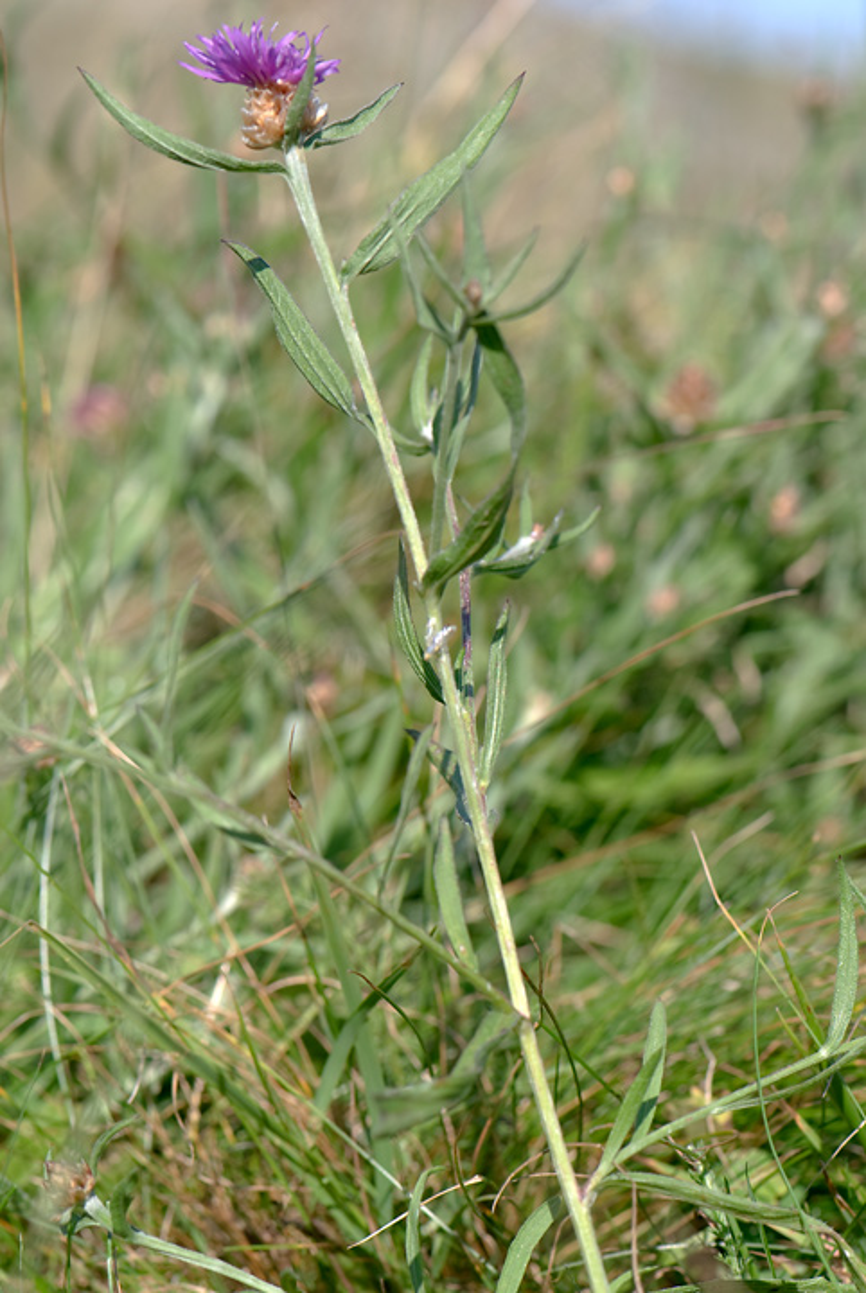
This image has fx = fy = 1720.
the lance-shaped leaf @ [175, 140] camera depth:
12.3 in.
depth to the point at [732, 1058]:
15.7 in.
front-most of the point at [689, 1078], the green stem @ [514, 981]:
The green stem @ [514, 981].
camera range to the purple flower @ [263, 78]:
12.2 in.
the point at [275, 88]-the point at [622, 1020] closer to camera:
The point at [275, 88].
